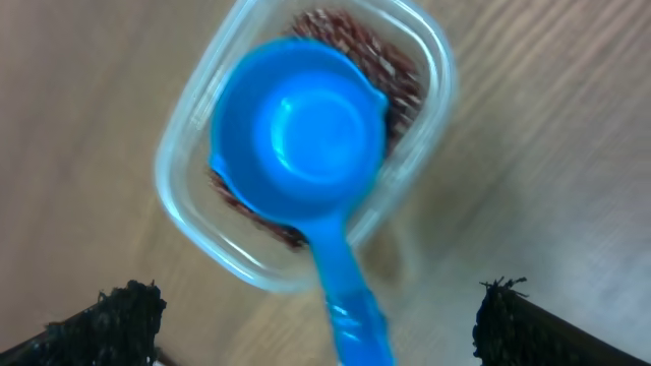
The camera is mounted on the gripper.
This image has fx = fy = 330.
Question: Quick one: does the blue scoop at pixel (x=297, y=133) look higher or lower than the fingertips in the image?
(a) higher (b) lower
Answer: (a)

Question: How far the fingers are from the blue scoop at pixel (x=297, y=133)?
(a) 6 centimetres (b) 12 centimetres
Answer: (b)

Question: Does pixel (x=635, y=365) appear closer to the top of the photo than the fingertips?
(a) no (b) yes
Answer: (a)

